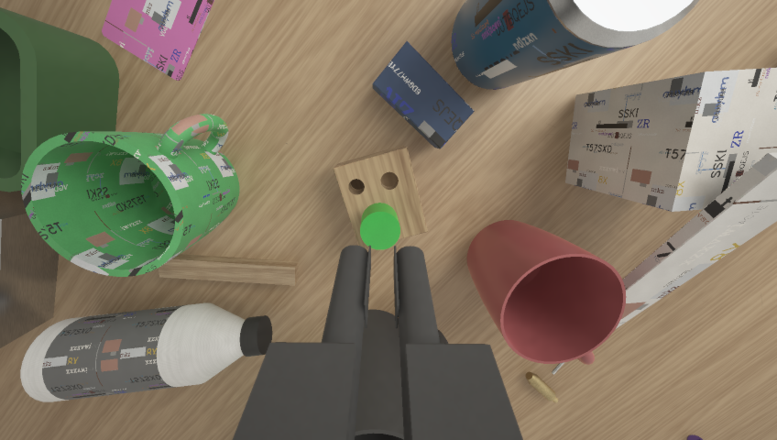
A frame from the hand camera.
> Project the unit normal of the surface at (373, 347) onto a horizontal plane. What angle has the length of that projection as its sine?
90 degrees
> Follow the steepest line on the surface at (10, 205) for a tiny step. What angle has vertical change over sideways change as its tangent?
90 degrees
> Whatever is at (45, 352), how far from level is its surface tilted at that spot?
46 degrees
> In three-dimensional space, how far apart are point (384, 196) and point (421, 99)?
0.07 m
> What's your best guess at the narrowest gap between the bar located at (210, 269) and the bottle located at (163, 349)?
0.02 m
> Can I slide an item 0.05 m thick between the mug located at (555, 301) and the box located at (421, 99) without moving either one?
Yep
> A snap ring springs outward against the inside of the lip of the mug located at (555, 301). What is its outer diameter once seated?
0.07 m
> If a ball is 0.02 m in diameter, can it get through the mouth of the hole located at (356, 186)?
Nope
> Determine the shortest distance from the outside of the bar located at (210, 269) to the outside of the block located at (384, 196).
0.06 m
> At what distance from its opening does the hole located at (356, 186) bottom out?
0.02 m
